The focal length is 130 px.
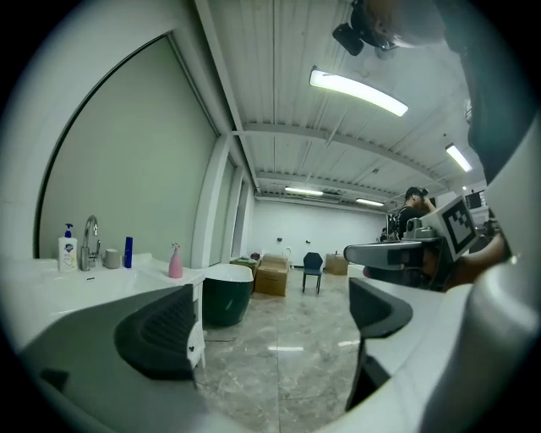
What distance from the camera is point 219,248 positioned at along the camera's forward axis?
2.336 metres

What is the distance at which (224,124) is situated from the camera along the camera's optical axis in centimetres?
156.8

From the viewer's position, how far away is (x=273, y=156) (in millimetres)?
2788

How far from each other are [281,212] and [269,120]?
126.40 inches

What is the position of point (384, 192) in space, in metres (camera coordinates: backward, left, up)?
(-3.330, -3.637, 0.820)

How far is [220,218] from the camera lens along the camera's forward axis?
7.515 ft

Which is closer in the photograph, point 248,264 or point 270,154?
point 248,264

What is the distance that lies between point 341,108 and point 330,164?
149.9 cm

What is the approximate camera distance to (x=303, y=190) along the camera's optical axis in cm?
366.9

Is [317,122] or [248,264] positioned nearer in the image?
[317,122]

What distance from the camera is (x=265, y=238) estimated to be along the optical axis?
4.512 meters

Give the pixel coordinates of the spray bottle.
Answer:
(174, 262)

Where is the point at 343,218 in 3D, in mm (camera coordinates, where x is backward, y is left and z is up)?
(-4545, -2747, -39)

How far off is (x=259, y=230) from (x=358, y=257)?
175.52 inches

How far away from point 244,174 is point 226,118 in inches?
62.92

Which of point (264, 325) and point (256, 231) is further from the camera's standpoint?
point (256, 231)

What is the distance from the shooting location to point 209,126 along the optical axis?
1481 millimetres

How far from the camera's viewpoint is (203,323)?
1032 mm
